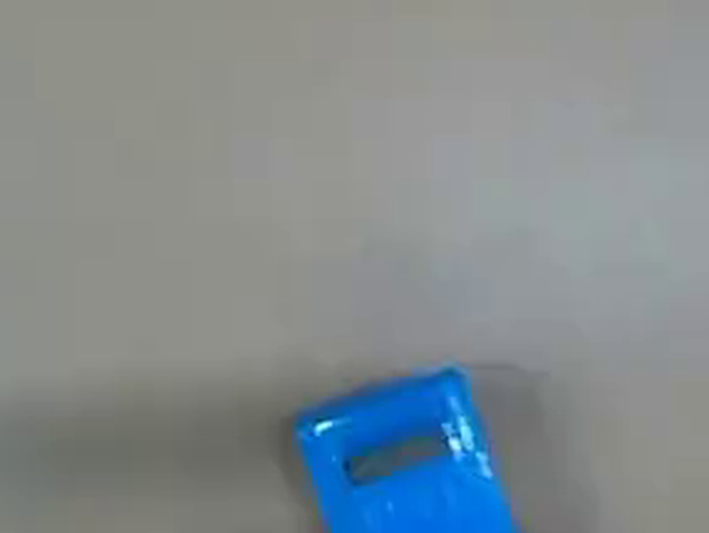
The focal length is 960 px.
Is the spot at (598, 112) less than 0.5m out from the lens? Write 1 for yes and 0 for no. 1
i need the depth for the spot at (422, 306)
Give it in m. around 0.322m
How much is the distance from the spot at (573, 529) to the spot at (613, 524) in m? around 0.014m
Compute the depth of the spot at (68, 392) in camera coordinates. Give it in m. around 0.332m
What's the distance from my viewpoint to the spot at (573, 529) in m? around 0.313m
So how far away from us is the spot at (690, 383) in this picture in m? around 0.312m
